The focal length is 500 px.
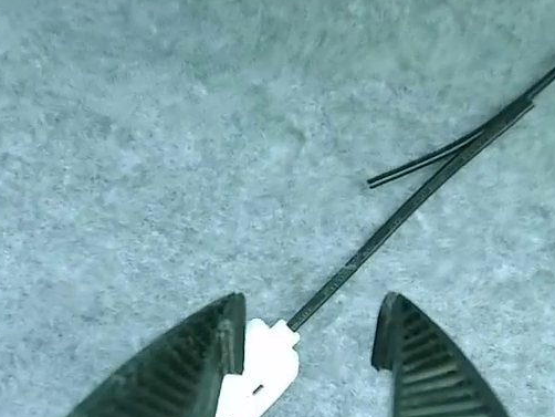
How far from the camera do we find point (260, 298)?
21.5 centimetres

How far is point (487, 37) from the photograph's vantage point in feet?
0.65

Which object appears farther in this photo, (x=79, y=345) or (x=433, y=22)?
(x=79, y=345)

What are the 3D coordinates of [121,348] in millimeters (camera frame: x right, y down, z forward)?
(-69, 62, 221)

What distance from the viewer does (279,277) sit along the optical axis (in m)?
0.21

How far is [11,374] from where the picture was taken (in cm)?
22.5

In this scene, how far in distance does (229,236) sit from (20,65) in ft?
0.36

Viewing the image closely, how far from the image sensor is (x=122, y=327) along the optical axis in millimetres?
220

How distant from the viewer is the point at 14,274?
0.718 feet

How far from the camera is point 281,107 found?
0.670 feet

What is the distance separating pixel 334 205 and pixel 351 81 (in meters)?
0.05

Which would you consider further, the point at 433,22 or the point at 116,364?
the point at 116,364

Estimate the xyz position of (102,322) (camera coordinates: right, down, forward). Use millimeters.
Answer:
(-77, 50, 220)

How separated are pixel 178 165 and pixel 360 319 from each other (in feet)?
0.33

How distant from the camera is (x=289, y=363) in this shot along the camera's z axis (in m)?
0.20

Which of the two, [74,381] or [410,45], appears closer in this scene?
[410,45]

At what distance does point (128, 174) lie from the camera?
21.0 centimetres

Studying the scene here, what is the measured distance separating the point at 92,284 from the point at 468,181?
16.5 cm

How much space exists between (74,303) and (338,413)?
126 millimetres

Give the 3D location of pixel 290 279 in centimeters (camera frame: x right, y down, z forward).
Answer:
(0.5, 3.0, 21.3)

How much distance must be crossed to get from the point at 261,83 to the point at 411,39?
0.06 meters
